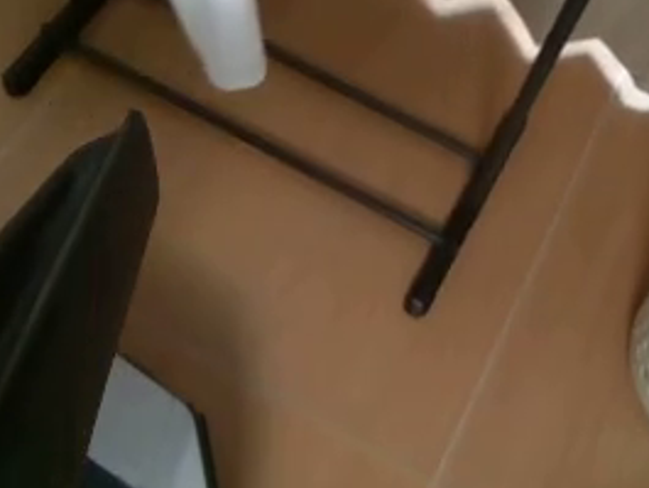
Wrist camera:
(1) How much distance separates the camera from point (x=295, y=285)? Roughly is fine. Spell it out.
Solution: one hundred nineteen centimetres
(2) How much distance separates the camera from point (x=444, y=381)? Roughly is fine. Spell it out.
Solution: one hundred seventeen centimetres
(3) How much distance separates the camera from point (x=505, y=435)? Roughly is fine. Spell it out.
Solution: one hundred sixteen centimetres
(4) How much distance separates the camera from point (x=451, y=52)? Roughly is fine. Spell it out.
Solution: one hundred thirty-two centimetres
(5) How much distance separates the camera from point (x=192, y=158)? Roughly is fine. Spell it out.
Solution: one hundred twenty-four centimetres
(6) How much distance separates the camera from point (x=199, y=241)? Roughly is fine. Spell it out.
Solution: one hundred twenty centimetres
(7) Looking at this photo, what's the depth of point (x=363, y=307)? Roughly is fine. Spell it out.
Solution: one hundred nineteen centimetres
